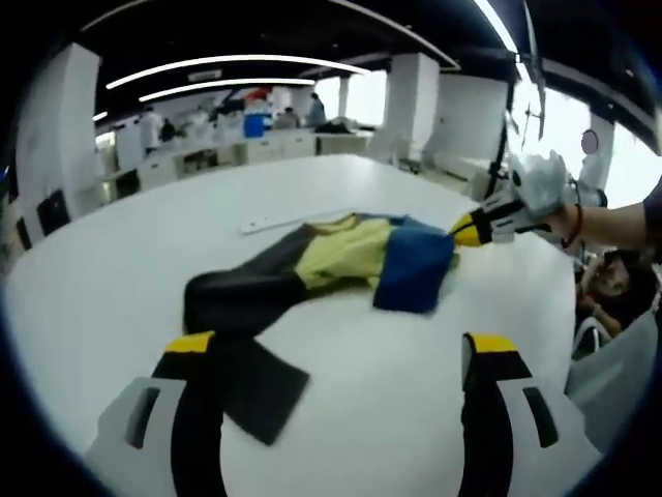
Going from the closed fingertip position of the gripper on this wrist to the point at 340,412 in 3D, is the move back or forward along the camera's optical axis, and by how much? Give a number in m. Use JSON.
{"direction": "forward", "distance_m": 0.031}

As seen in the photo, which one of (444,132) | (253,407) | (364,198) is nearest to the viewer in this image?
(253,407)

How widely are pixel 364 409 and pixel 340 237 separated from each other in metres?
0.29

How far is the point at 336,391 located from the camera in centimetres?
17.3

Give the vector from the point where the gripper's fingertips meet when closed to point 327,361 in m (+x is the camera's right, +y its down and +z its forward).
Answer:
(-0.010, 0.070, 0.077)

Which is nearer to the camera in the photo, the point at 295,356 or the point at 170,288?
the point at 295,356

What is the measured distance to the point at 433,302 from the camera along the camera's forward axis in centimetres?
25.9

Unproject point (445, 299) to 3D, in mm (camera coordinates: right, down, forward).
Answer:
(151, 81, 281)

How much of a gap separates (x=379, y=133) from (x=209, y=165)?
3.50 metres

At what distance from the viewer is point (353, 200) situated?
0.57m

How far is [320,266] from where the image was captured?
0.27m

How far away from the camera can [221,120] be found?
1.74 metres

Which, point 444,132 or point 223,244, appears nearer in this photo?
point 223,244

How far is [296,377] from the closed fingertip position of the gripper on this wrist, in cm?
10.4

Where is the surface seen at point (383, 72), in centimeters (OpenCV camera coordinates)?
(106.1, -410.9, 407.4)

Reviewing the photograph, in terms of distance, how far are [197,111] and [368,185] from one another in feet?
20.71

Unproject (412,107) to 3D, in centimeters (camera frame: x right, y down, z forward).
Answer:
(138.7, -258.5, 344.8)

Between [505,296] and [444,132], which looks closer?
[505,296]

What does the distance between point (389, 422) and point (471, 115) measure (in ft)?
16.59

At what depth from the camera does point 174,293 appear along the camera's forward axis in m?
0.25

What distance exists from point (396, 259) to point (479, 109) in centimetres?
486.7

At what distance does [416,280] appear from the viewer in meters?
0.26

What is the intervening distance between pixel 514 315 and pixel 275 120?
4628 mm

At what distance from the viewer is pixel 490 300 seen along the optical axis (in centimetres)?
27.6

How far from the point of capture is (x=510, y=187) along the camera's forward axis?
236 millimetres

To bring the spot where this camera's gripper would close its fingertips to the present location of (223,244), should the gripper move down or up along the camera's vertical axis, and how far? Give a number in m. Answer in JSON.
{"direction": "up", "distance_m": 0.047}

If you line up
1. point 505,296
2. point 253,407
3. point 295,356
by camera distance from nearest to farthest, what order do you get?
point 253,407
point 295,356
point 505,296
